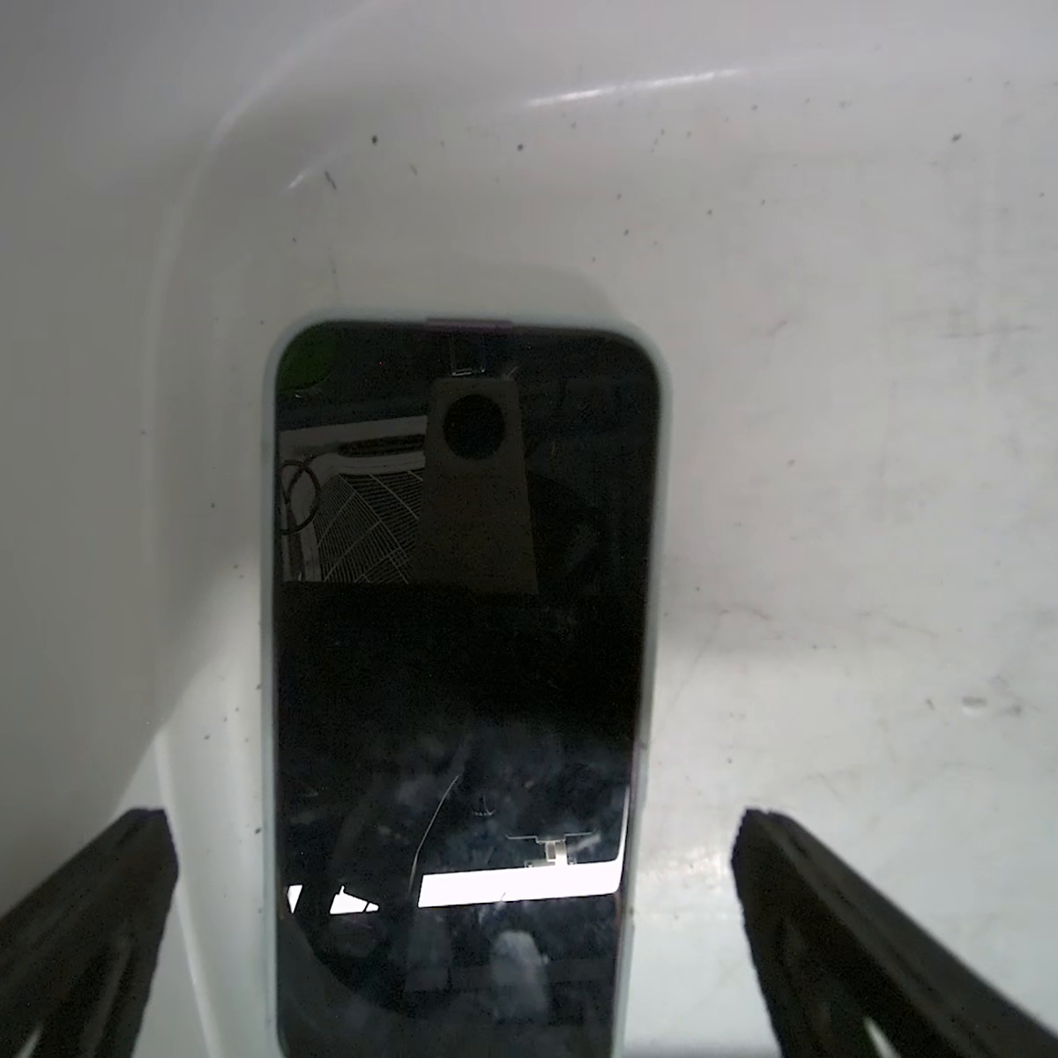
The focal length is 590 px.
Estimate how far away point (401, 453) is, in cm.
11.3
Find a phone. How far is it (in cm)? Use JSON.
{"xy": [467, 438], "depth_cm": 11.2}
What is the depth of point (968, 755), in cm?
11.8
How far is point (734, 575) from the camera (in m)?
0.12
